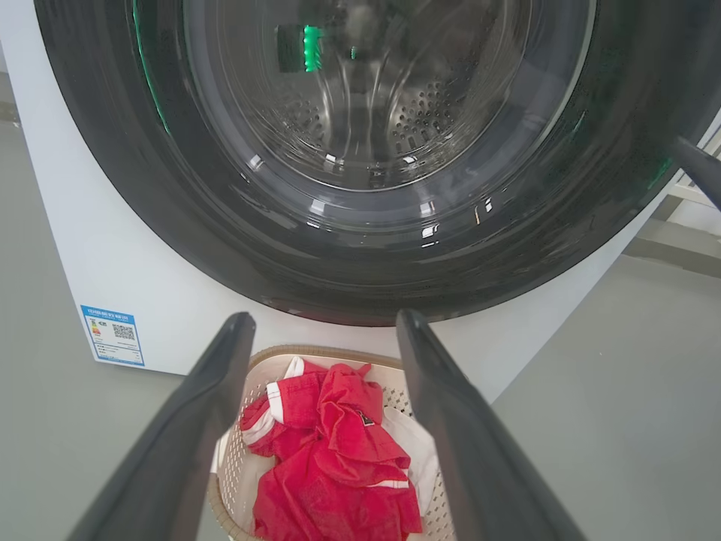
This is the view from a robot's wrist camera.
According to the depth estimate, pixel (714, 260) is 1452 mm from the camera.
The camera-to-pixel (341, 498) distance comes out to 380 mm.
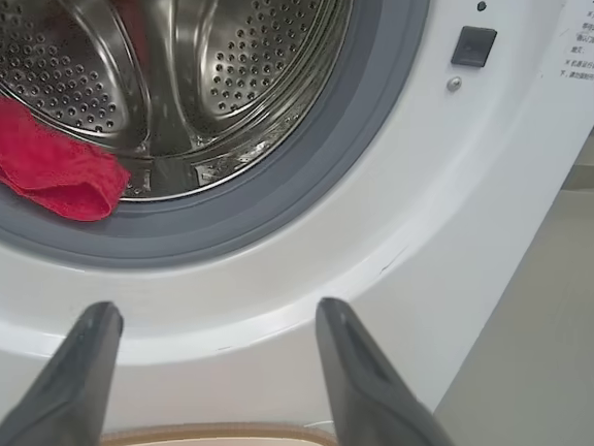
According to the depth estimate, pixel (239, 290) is 383 mm from the camera.
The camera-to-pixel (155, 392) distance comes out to 413 mm.
